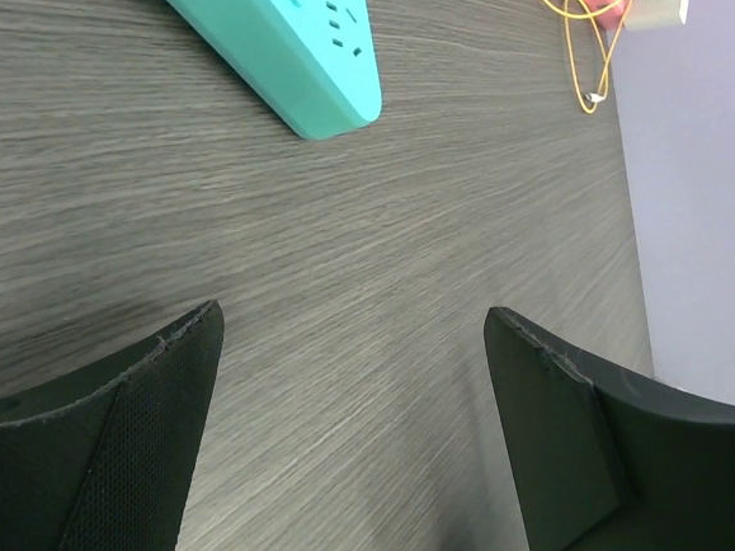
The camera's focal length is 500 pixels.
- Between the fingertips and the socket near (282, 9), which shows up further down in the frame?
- The fingertips
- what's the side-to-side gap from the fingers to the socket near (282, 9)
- Left 22 millimetres
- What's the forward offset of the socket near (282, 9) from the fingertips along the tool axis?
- About 70 millimetres
